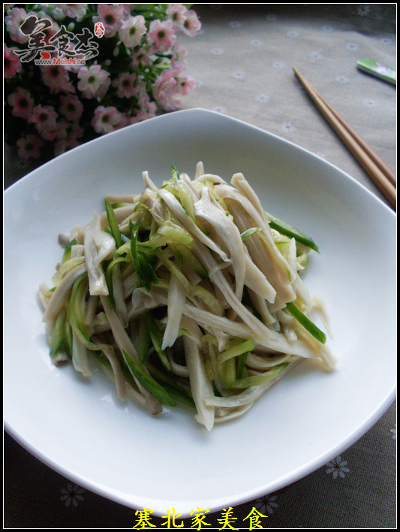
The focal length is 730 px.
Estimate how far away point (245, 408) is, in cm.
36.3
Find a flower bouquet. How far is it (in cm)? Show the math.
Pixel: (90, 70)
Opposite edges: (4, 100), (200, 26)
Span in pixels = √((200 − 4)² + (100 − 26)²) = 210 px
True span ≈ 13.5 cm
Depth = focal length × true span / span in pixels = 730 × 13.5 / 210 = 46.9 cm
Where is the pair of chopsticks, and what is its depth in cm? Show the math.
Pixel: (355, 143)
Opposite edges: (293, 68), (395, 205)
Span in pixels = √((395 − 293)² + (205 − 68)²) = 171 px
True span ≈ 11.9 cm
Depth = focal length × true span / span in pixels = 730 × 11.9 / 171 = 50.8 cm
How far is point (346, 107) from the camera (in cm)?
56.5
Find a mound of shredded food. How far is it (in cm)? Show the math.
Pixel: (185, 297)
Opposite edges: (43, 284), (323, 311)
Span in pixels = √((323 − 43)² + (311 − 284)²) = 281 px
True span ≈ 14.6 cm
Depth = focal length × true span / span in pixels = 730 × 14.6 / 281 = 37.9 cm
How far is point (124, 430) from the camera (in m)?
0.355
